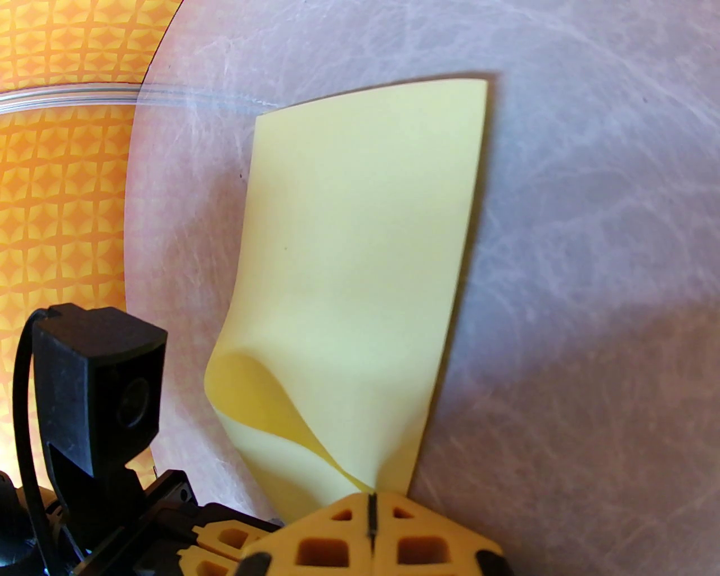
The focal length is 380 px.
**Question:** Looking at the wrist camera feed, what's the up/down separation between the paper at (360, 252) and the gripper's pointing line?
**Answer:** up 56 millimetres

**Question:** how much further forward from the gripper tips to the paper at (360, 252)
**Answer:** 25 millimetres

**Question:** What's the left-right separation from the fingertips to the paper at (360, 252)?
**Answer:** left 3 millimetres

